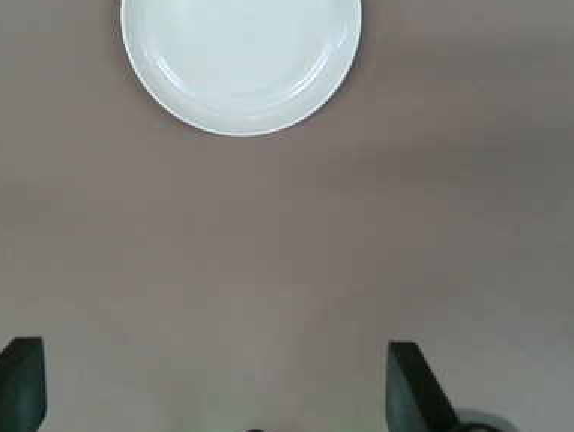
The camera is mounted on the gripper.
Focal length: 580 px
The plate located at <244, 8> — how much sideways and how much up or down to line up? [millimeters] 1 mm right, then 134 mm up
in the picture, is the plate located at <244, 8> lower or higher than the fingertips higher
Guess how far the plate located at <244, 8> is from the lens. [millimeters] 497 mm
